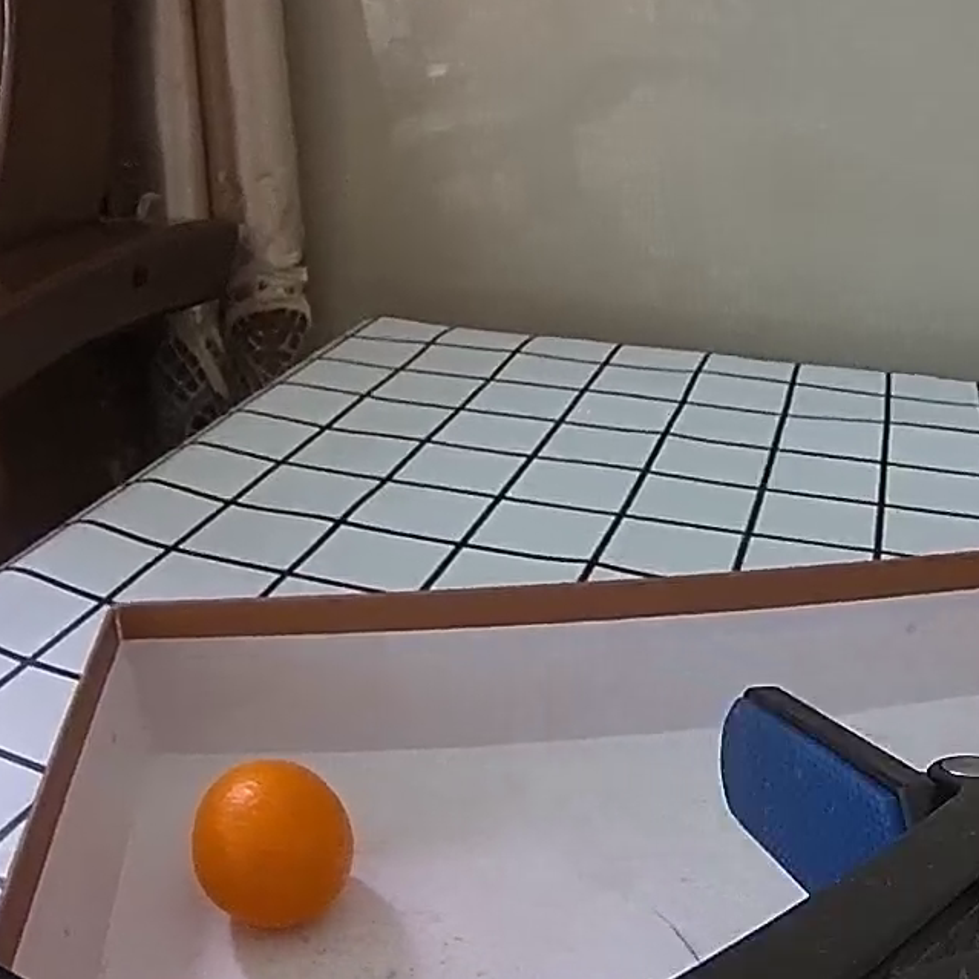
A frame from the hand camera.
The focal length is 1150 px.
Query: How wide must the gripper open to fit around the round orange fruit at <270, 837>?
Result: 3.3 cm.
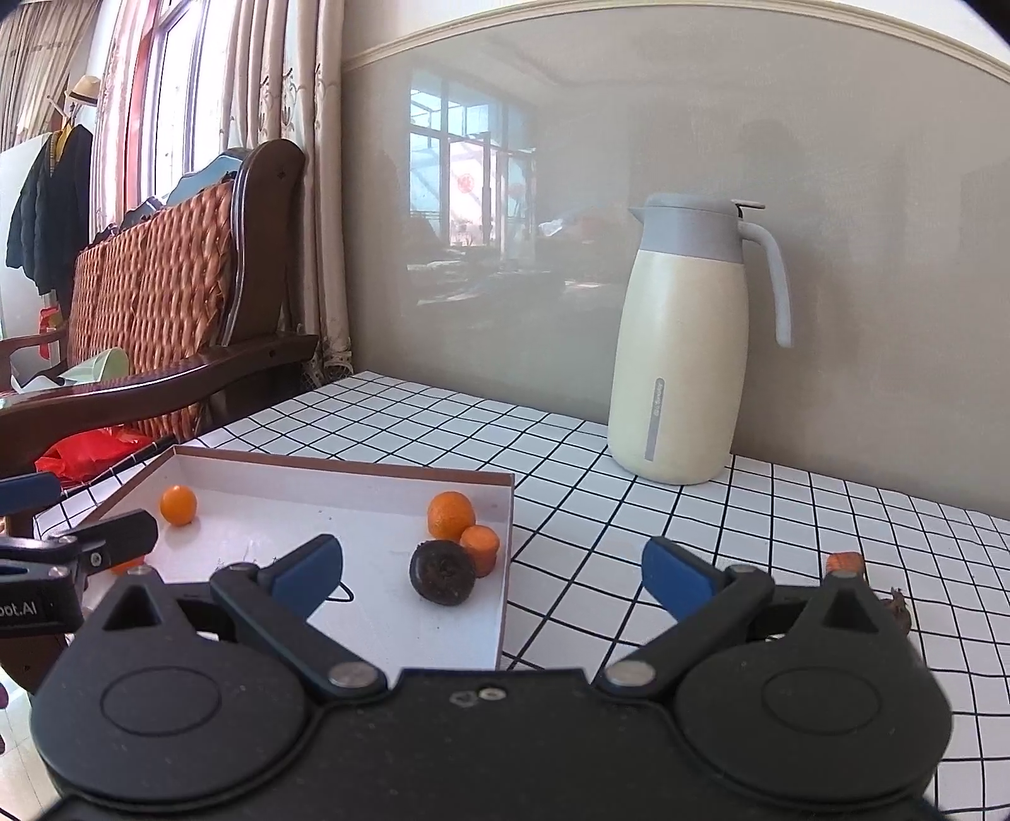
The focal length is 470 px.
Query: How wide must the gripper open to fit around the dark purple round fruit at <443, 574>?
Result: 4.3 cm.
